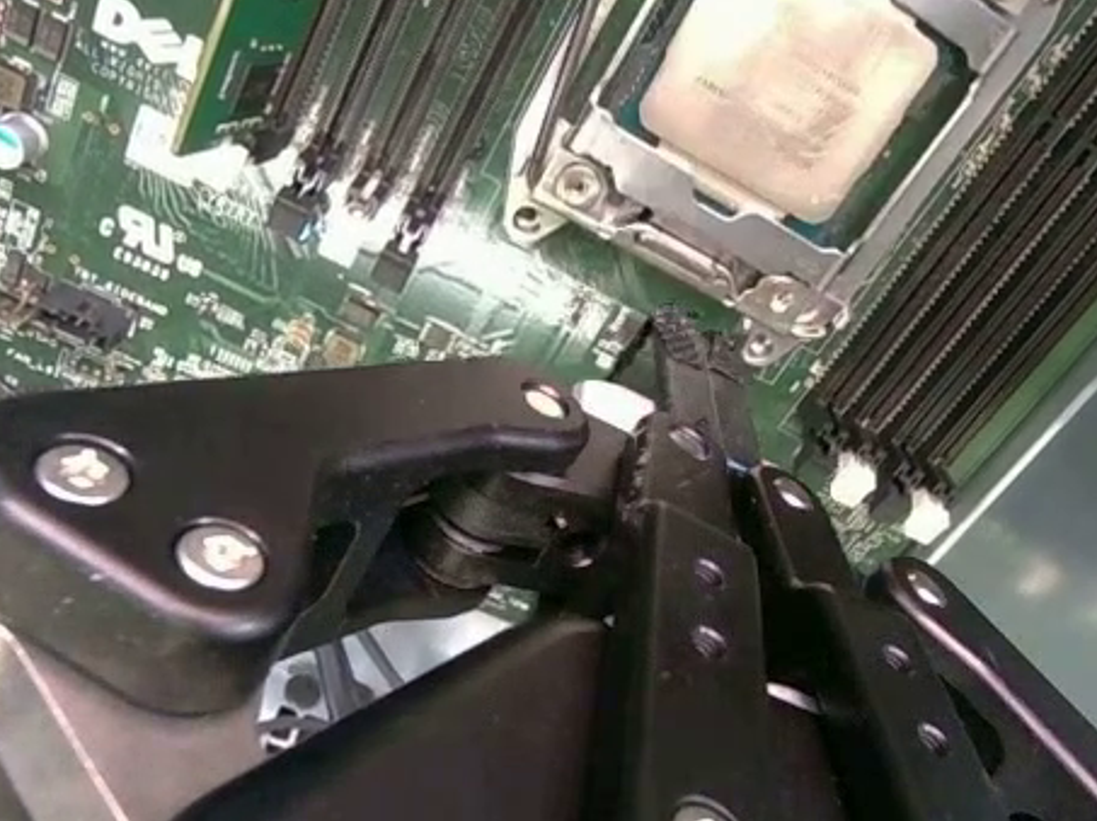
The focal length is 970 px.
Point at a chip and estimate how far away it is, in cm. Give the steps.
Location: (793, 73)
Opposite edges: (688, 9), (890, 138)
Apparent size = sqrt((890 - 688)^2 + (138 - 9)^2) = 240 px
True size: about 4.3 cm
Depth = focal length * true size / apparent size = 970 * 4.3 / 240 = 17.4 cm
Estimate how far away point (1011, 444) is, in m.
0.22
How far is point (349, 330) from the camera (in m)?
0.20
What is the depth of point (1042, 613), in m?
0.19
